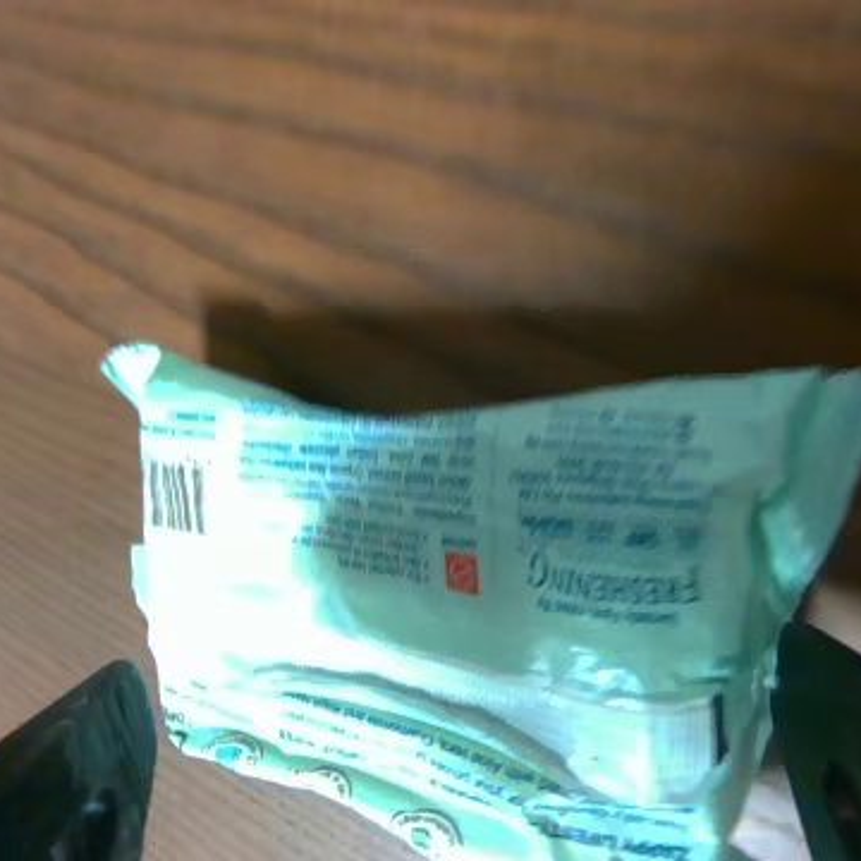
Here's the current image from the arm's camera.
- Would the small barcode located at (178, 498) come within reach after the fingertips travel 100 mm straight toward it?
1) Yes
2) No
- 1)
- Relative to the packet located at (469, 575), tell me if the small barcode located at (178, 498) is right or left in the image.
1) left
2) right
- 1)
- would the gripper's fingertips end up beyond the packet located at (469, 575) after going 30 mm forward?
1) Yes
2) No
- 1)
